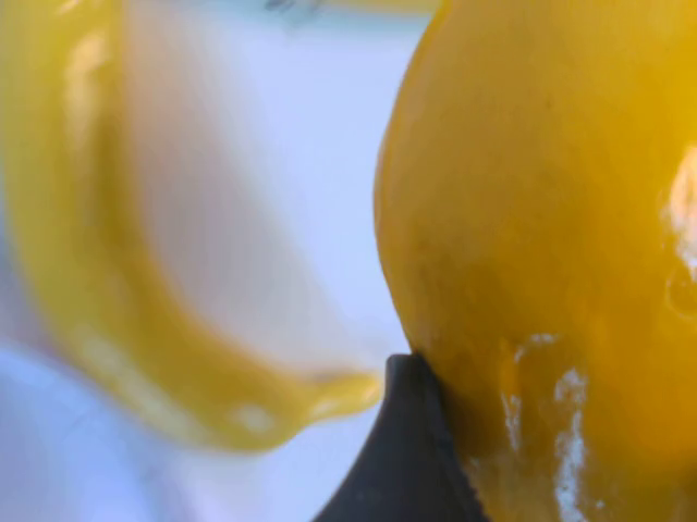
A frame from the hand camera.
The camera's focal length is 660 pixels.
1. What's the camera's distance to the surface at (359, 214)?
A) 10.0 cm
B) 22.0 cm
B
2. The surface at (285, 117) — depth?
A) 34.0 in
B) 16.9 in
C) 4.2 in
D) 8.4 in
D
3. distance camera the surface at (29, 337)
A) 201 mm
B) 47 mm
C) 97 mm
A
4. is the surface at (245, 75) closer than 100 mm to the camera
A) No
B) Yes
A
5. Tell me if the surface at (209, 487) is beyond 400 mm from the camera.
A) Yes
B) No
B
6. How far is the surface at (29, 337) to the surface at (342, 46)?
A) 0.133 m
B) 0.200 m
A
